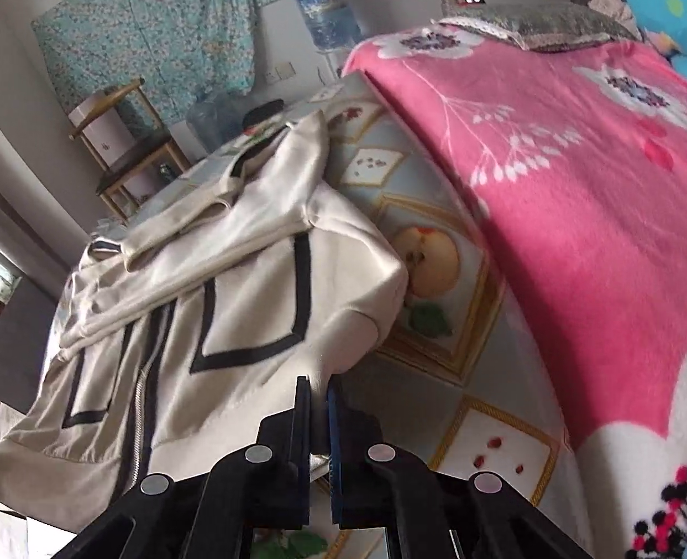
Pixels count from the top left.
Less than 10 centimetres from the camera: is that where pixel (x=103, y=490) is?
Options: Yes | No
No
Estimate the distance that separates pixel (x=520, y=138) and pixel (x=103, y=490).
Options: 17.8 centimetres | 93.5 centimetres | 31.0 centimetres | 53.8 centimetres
53.8 centimetres
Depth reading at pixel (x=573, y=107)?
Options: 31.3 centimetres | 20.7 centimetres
31.3 centimetres
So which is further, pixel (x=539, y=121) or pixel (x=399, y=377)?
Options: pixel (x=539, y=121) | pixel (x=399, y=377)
pixel (x=539, y=121)
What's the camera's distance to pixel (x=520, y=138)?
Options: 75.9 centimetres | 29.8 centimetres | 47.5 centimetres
29.8 centimetres
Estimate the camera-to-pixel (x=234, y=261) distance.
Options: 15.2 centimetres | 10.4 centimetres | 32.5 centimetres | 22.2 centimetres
32.5 centimetres
